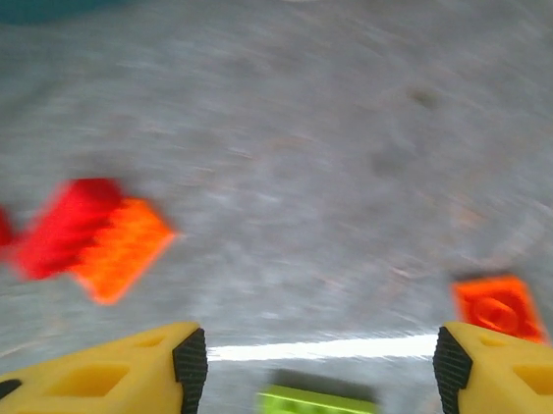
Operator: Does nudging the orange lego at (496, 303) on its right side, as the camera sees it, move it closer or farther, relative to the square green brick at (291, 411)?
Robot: Closer
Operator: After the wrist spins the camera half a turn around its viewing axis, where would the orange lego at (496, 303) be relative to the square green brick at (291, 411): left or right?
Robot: Left
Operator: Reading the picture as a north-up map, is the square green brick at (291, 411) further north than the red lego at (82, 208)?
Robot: No
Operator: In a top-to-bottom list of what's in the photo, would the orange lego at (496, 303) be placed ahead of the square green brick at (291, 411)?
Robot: Yes
